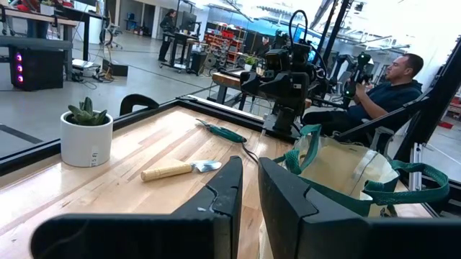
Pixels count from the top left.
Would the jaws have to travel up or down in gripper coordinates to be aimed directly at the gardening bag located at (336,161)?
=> Down
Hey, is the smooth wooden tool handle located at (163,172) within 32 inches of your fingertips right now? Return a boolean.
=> True
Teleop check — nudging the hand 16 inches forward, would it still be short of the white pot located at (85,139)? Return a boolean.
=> False
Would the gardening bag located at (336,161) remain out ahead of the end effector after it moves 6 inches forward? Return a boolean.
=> True
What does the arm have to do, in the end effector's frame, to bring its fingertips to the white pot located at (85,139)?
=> 9.9 inches left, 3.4 inches down, 9.9 inches forward
